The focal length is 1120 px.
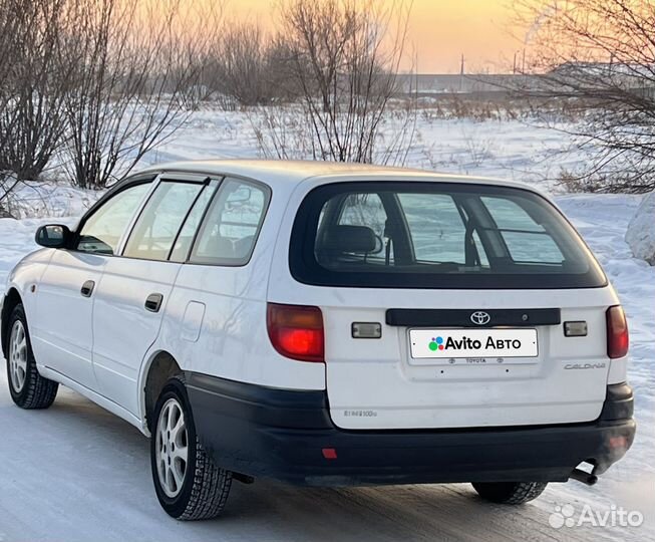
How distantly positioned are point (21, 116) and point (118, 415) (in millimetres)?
13777

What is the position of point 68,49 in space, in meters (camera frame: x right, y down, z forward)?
(-4.34, -3.71, 18.72)

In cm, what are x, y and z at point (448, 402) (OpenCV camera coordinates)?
(47, 51, 430)

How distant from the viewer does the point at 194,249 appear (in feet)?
16.6

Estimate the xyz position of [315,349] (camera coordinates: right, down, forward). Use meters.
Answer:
(-0.05, 0.30, 4.21)

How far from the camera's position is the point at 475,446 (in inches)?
170

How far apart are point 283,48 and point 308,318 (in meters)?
16.1

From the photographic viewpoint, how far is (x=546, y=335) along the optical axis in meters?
4.46

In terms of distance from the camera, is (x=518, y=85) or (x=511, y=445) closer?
(x=511, y=445)

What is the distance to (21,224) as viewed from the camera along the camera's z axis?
1633cm

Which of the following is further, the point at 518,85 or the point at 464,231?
the point at 518,85

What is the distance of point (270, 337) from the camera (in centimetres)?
427

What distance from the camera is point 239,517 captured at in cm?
499

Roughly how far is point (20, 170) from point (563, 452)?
52.9 feet

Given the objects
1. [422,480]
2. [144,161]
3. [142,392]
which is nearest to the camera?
[422,480]

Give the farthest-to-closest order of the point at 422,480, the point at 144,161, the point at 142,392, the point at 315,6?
the point at 144,161
the point at 315,6
the point at 142,392
the point at 422,480

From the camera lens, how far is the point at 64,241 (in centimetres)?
650

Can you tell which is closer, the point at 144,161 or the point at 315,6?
the point at 315,6

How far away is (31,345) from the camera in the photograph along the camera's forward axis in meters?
6.80

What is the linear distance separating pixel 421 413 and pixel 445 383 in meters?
0.15

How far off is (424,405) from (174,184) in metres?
2.02

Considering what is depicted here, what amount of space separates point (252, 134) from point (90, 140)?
11.9 meters

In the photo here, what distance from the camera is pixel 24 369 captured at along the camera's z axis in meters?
6.99
